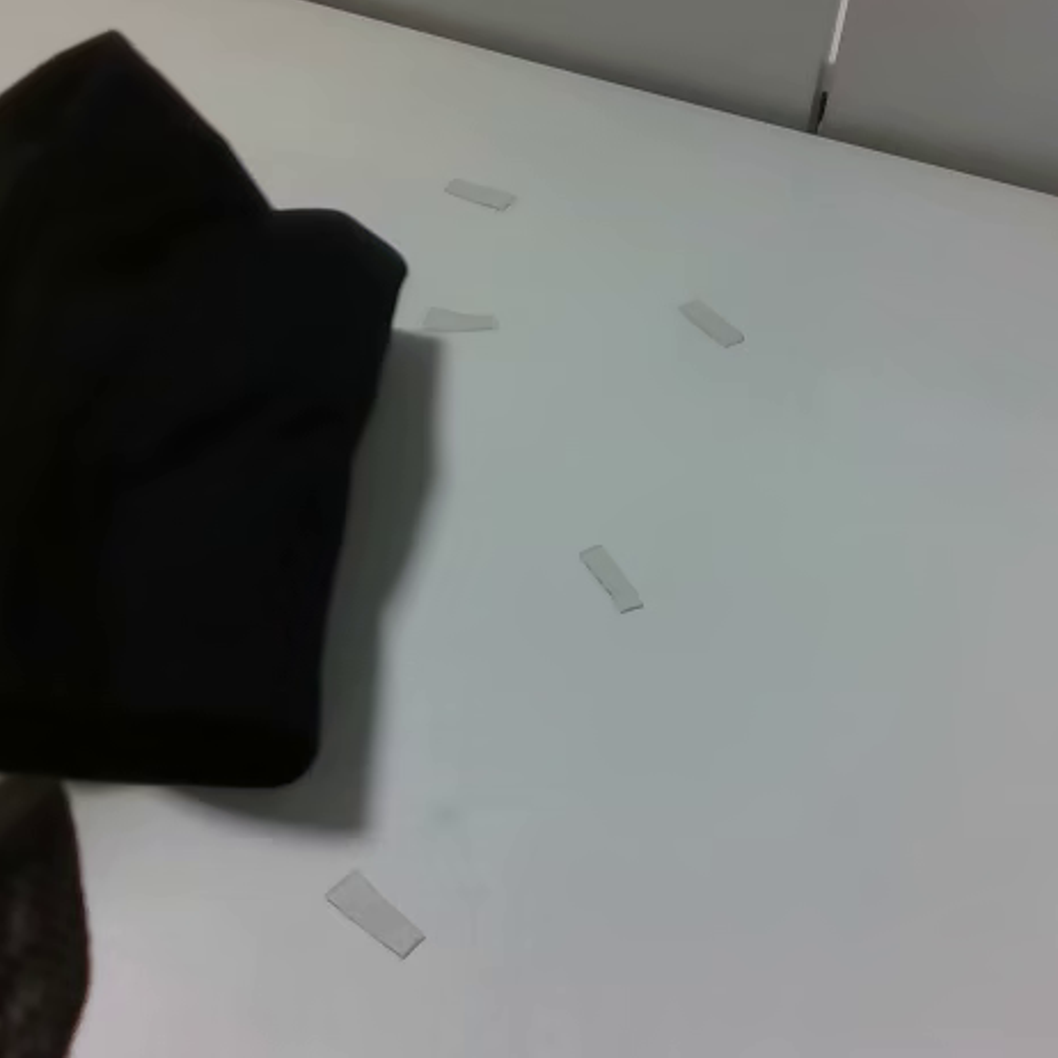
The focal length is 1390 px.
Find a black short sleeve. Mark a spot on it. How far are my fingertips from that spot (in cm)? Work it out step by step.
Where the fingertips would meet: pixel (599, 857), depth ≈ 12.0 cm
Black short sleeve: pixel (88, 466), depth ≈ 44.1 cm
Ahead = object depth − fingertip depth = 44.1 − 12.0 = 32.1 cm
Right of the fingertips ≈ -15.4 cm
Down from the fingertips ≈ -4.4 cm
Total distance = √(ahead² + right² + down²) = √(32.1² + (-15.4)² + (-4.4)²) = 35.9 cm
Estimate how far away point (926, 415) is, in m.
0.563
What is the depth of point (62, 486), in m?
0.436
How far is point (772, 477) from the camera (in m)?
0.532
